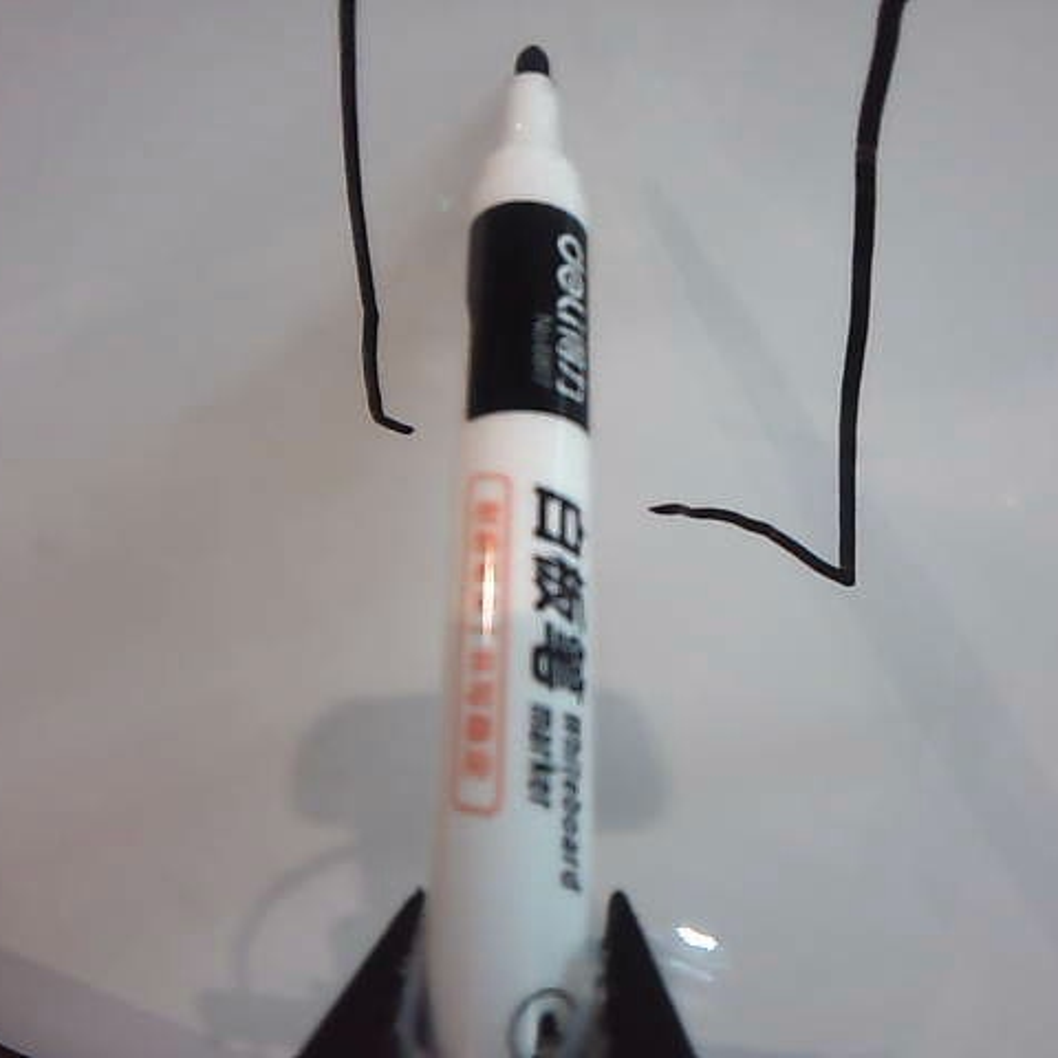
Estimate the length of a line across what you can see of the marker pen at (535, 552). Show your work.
Actual size: about 1.3 cm
Edge pixels: (457, 552), (589, 552)
Size in the image = 589 - 457 = 132 px
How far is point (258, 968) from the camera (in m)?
0.336
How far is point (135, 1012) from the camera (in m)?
0.364
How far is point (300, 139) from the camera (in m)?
0.415
